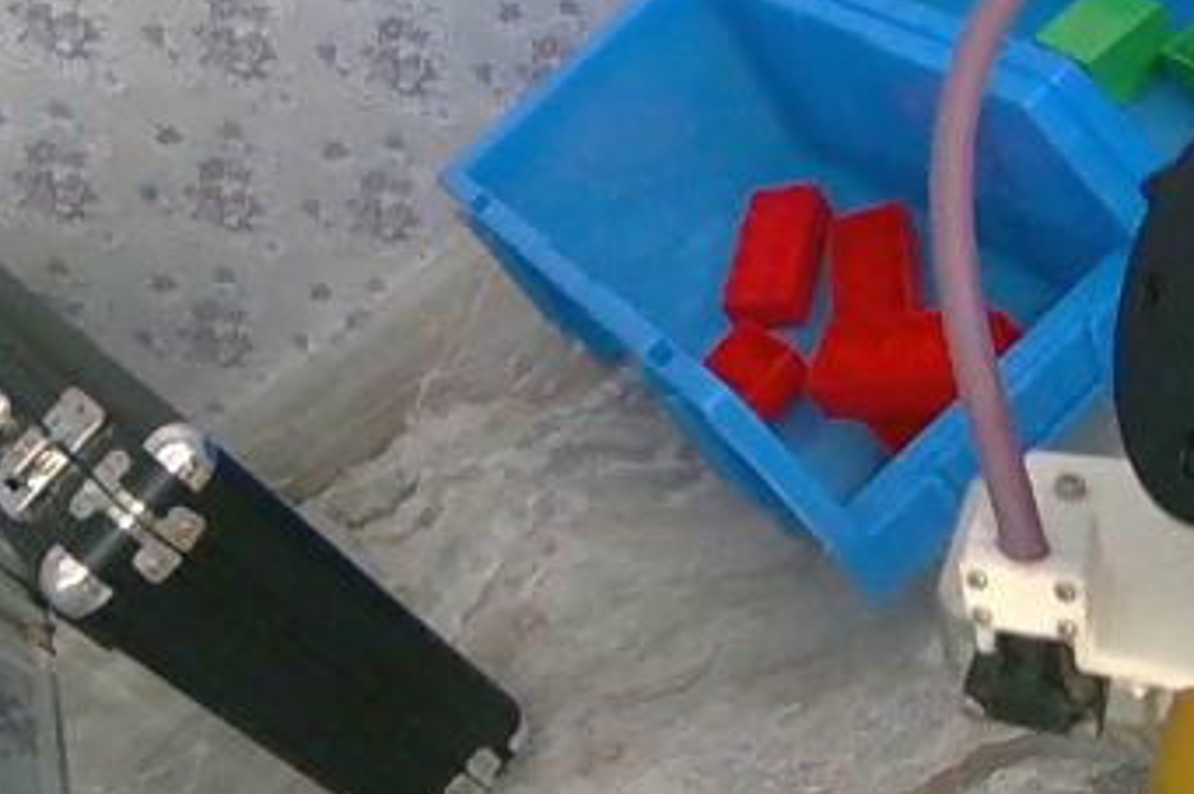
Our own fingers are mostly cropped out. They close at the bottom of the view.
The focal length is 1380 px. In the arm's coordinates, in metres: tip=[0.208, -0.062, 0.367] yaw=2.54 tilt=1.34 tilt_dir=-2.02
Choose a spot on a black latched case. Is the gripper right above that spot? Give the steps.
Black latched case: pixel (159, 550)
Where the gripper would land: below the picture
Offset right in the picture ≈ -0.197 m
Offset up in the picture ≈ 0.191 m
Picture right, in the arm's axes = (cos(yaw), sin(yaw)) = (cos(2.54), sin(2.54)) = (-0.824, 0.566)
Picture up, in the arm's axes = (-sin(yaw), cos(yaw)) = (-0.566, -0.824)
Move = offset right · picture right + offset up · picture up = -0.197 · (-0.824, 0.566) + 0.191 · (-0.566, -0.824) = (0.054, -0.269) m
New position = tip + move = (0.208, -0.062) + (0.054, -0.269) = (0.262, -0.331) m
Distance to move = √(0.054² + (-0.269)²) = 0.274 m
Lined up (within 0.02 m)? 0.274 ≥ 0.02, so no
